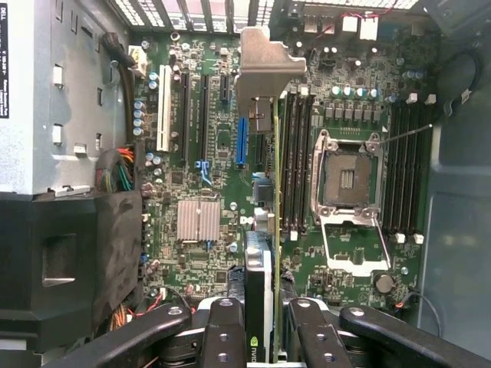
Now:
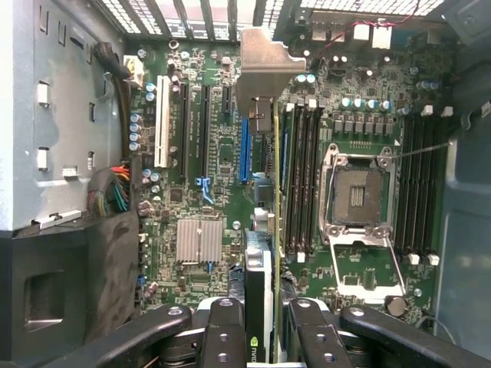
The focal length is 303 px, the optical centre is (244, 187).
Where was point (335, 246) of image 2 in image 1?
[326, 225]
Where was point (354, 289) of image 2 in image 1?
[342, 263]
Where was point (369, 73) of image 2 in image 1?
[358, 63]
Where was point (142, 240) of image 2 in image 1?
[145, 220]
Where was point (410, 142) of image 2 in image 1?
[396, 128]
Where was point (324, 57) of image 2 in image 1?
[315, 48]
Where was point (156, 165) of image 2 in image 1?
[158, 148]
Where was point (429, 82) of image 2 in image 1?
[414, 72]
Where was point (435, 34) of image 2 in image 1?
[419, 26]
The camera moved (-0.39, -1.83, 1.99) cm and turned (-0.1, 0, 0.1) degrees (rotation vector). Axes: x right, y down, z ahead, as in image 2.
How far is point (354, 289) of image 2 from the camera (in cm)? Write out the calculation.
Same point in image 1: (342, 263)
Lens distortion: small
Corrected for the turn = (342, 263) rotated by (0.1, 0, -0.1) degrees = (342, 262)
Shift in y = 262 − 289 = -27 px
Pixels from centre = 262 − 187 = 75 px
Depth = (focal length × move down − pixels from centre × move ahead) ÷ shift = (303 × (-1.83) − 75 × 1.99) ÷ (-27) = (-554.49 − 149.25) ÷ (-27) = -703.74 ÷ (-27) = 26.1 cm
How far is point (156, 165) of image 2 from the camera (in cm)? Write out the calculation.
Same point in image 1: (158, 148)
Lens distortion: small
Corrected for the turn = (158, 148) rotated by (0.1, 0, -0.1) degrees = (158, 148)
Shift in y = 148 − 165 = -17 px
Pixels from centre = 148 − 187 = -39 px
Depth = (focal length × move down − pixels from centre × move ahead) ÷ shift = (303 × (-1.83) − (-39) × 1.99) ÷ (-17) = (-554.49 − (-77.61)) ÷ (-17) = -476.88 ÷ (-17) = 28.1 cm
